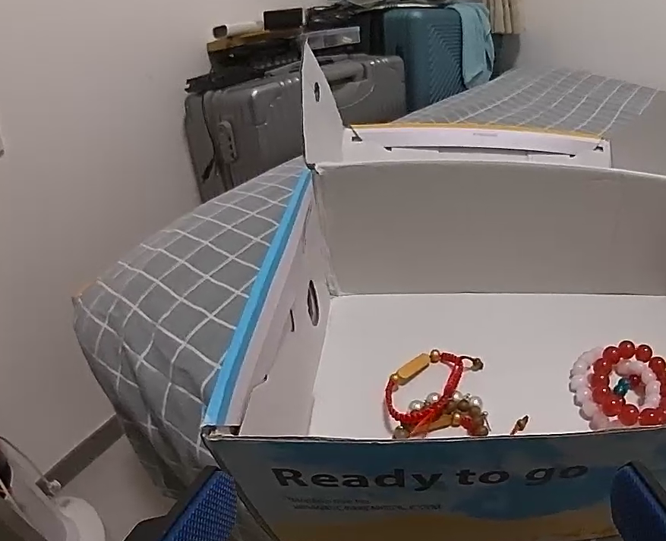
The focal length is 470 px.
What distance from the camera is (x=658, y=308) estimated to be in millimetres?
341

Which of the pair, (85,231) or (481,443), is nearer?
(481,443)

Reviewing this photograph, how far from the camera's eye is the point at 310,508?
184 millimetres

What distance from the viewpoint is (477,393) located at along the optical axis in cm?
29.6

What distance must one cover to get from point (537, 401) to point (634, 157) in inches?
13.94

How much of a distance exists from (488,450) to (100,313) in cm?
46.9

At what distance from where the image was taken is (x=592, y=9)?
41.48 inches

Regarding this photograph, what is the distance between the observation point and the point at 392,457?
15.2 cm

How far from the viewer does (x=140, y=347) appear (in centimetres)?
41.8

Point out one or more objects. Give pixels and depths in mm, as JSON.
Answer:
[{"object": "box", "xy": [502, 499], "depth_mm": 167}, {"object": "grey suitcase", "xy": [274, 112], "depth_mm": 811}]

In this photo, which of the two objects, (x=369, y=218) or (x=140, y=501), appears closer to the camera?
(x=369, y=218)

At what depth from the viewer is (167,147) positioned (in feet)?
3.114

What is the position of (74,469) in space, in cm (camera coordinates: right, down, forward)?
(-65.1, 43.8, 93.4)

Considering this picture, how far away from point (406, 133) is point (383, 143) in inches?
1.20

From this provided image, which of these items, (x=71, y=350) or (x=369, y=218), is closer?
(x=369, y=218)

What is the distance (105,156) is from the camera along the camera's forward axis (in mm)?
854

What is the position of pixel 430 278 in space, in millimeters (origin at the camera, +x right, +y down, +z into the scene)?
(81, 6, 384)

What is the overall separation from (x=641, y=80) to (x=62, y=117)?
56.09 inches
